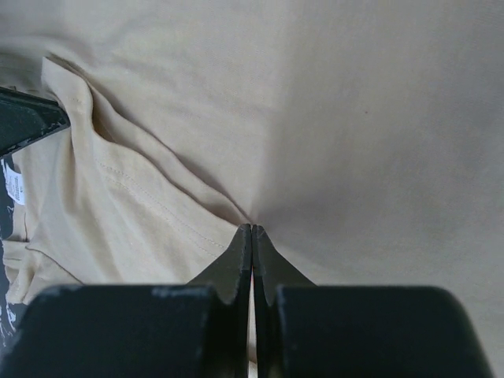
Q: Is less or more of the cloth at pixel [339, 125] found on the photo's left half than on its right half?
A) less
B) more
A: A
Q: On a round trip from its current spot to the white care label at pixel [14, 185] and back, does the gripper's return leg head left in the camera view?
A) no
B) yes
A: A
